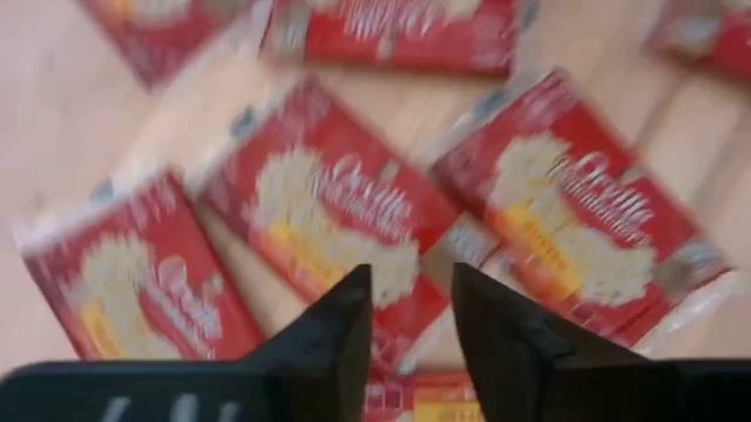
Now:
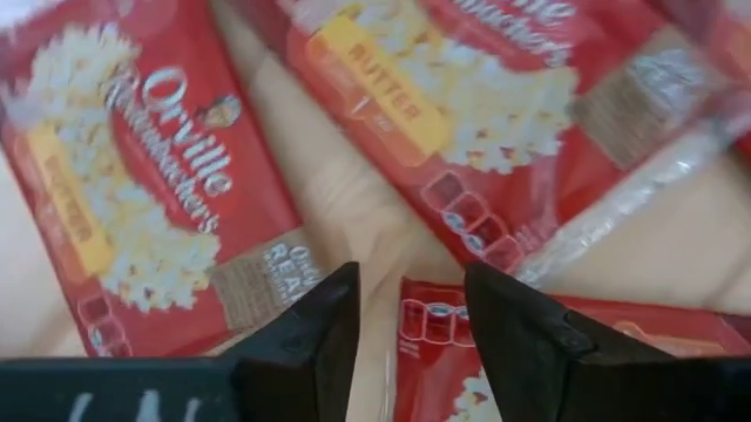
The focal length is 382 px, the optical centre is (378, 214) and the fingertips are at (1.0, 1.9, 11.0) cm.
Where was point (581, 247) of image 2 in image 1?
[430, 344]
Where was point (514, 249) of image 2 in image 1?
[395, 350]
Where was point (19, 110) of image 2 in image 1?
[73, 294]
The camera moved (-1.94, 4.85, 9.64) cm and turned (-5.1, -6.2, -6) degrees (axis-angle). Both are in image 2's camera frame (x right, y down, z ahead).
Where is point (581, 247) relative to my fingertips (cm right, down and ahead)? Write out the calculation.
In image 1: (430, 344)
Lens distortion: small
Corrected for the turn = (430, 344) rotated by (5.1, 6.2, 6) degrees = (459, 316)
Shift in x = 459 - 581 = -122 px
Pixels from centre = 459 - 378 = 81 px
Depth = (focal length * move right - pixels from centre * move ahead) / shift = (382 * (-1.94) - 81 * 9.64) / (-122) = (-741.08 - 780.84) / (-122) = -1521.92 / (-122) = 12.5 cm
Right of the camera = (x - centre x) * depth / focal length = (581 - 378) * 12.5 / 382 = 6.6 cm
Down from the camera = (y - centre y) * depth / focal length = (247 - 214) * 12.5 / 382 = 1.1 cm
From the fingertips = (right, down, depth) - fingertips = (6.6, 1.1, 12.5) - (1.0, 1.9, 11.0) = (5.6, -0.8, 1.5) cm
If I closed now, would that point be between the fingertips? no
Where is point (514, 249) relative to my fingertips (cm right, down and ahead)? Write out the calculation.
In image 1: (395, 350)
Lens distortion: small
Corrected for the turn = (395, 350) rotated by (5.1, 6.2, 6) degrees = (423, 317)
Shift in x = 423 - 514 = -91 px
Pixels from centre = 423 - 378 = 45 px
Depth = (focal length * move right - pixels from centre * move ahead) / shift = (382 * (-1.94) - 45 * 9.64) / (-91) = (-741.08 - 433.8) / (-91) = -1174.88 / (-91) = 12.9 cm
Right of the camera = (x - centre x) * depth / focal length = (514 - 378) * 12.9 / 382 = 4.6 cm
Down from the camera = (y - centre y) * depth / focal length = (249 - 214) * 12.9 / 382 = 1.2 cm
From the fingertips = (right, down, depth) - fingertips = (4.6, 1.2, 12.9) - (1.0, 1.9, 11.0) = (3.6, -0.7, 1.9) cm
If I closed now, would that point be between the fingertips? no
